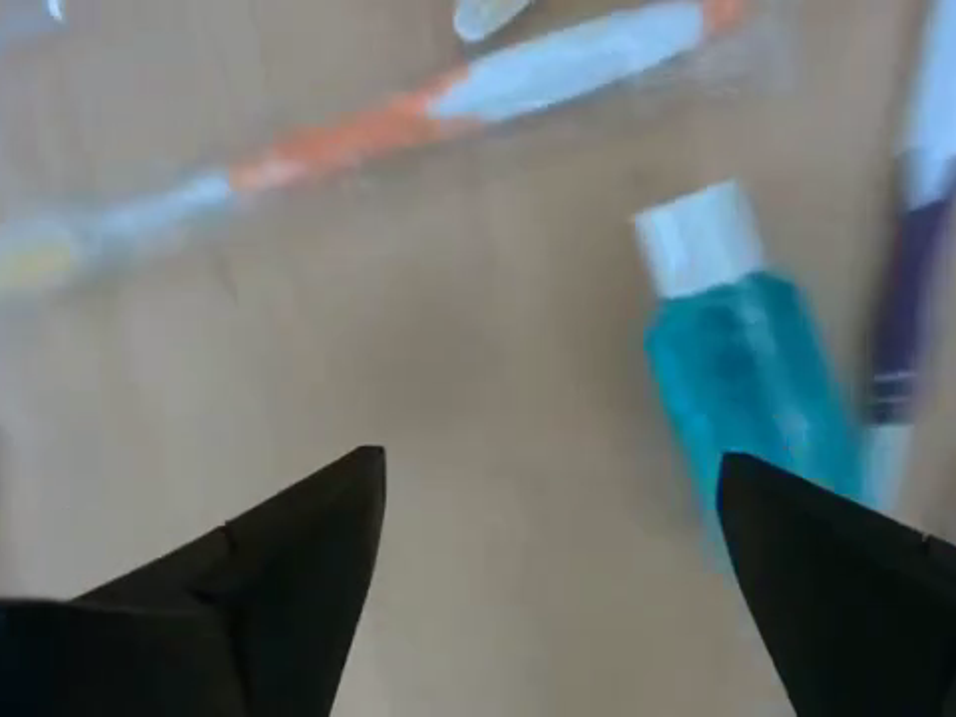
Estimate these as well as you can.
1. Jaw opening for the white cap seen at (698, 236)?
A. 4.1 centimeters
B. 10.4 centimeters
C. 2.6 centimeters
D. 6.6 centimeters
C
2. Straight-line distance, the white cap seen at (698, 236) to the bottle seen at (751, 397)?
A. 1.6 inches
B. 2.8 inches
A
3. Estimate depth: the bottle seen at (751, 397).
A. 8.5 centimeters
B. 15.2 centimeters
B
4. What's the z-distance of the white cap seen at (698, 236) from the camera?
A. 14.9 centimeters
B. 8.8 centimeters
A
